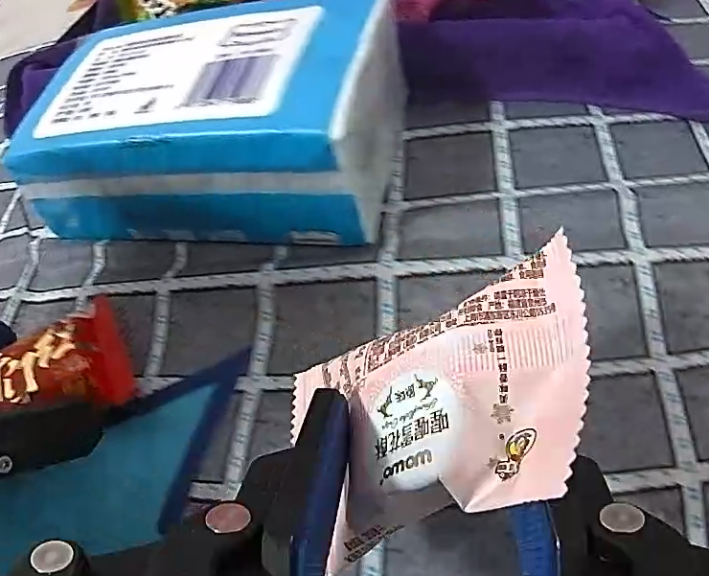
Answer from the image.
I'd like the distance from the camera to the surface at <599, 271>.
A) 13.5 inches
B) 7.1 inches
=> B
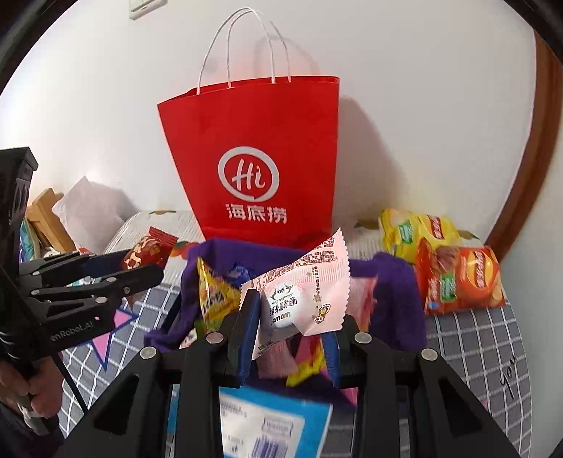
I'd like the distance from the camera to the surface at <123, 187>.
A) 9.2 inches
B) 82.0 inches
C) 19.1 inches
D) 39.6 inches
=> C
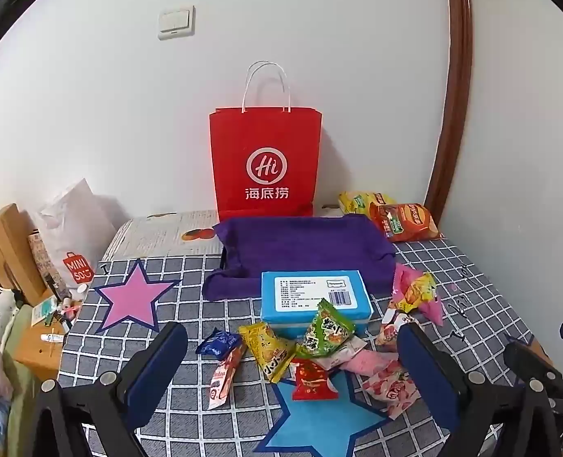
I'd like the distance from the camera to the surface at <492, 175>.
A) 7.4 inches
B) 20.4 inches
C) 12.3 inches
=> B
